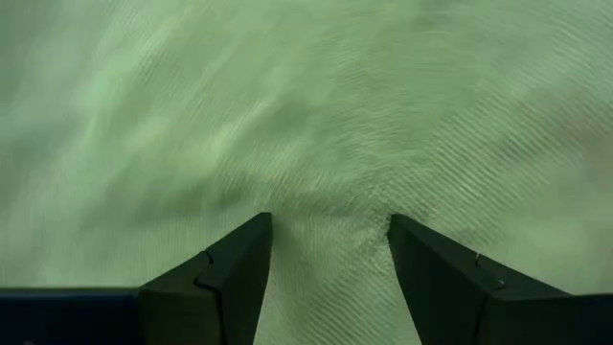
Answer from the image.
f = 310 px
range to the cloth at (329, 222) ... 0.101 meters.
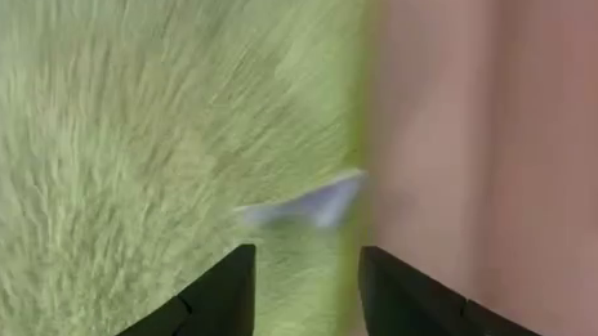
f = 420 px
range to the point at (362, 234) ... 0.125 meters.
